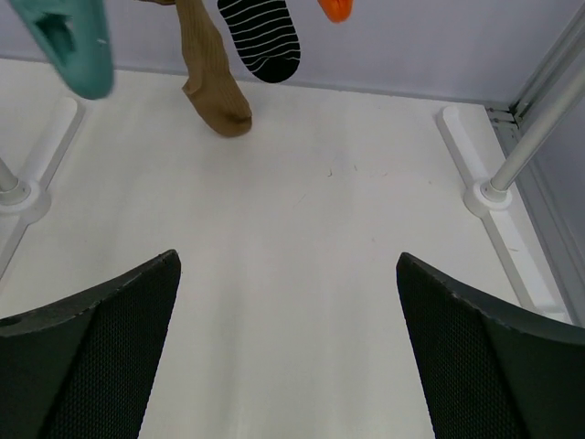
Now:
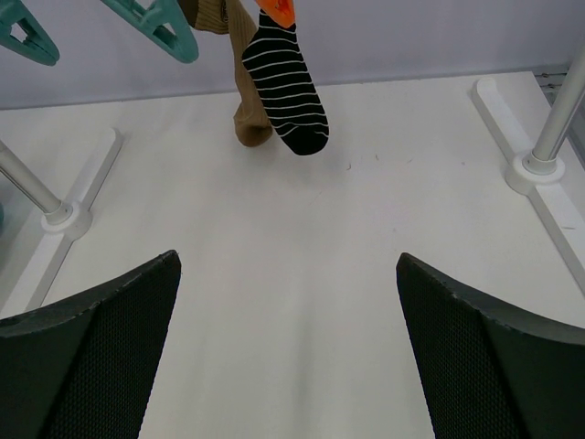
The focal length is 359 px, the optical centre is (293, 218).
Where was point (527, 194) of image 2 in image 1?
[482, 217]
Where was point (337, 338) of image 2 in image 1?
[324, 340]
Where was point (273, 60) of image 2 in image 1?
moved
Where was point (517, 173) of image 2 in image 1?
[476, 198]
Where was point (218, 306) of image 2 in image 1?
[204, 305]
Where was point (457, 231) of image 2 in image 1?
[425, 245]
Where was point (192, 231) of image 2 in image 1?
[172, 225]
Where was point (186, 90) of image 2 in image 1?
[156, 66]
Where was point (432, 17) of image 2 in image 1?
[412, 42]
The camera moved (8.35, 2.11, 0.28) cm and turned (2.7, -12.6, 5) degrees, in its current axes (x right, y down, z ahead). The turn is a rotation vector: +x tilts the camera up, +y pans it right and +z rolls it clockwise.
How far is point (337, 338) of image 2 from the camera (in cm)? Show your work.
Same point in image 1: (324, 340)
Lens distortion: small
Corrected for the turn = (324, 340) rotated by (-2.7, 12.6, -5) degrees = (420, 359)
Shift in x = 420 - 337 = 83 px
Pixels from centre = 420 - 293 = 127 px
Depth = (focal length * move right - pixels from centre * move ahead) / shift = (359 * 8.35 - 127 * 0.28) / 83 = (2997.65 - 35.56) / 83 = 2962.09 / 83 = 35.7 cm
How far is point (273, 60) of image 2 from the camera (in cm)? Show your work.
Same point in image 1: it moved, so can't triangulate
Estimated depth ~ 34.1 cm
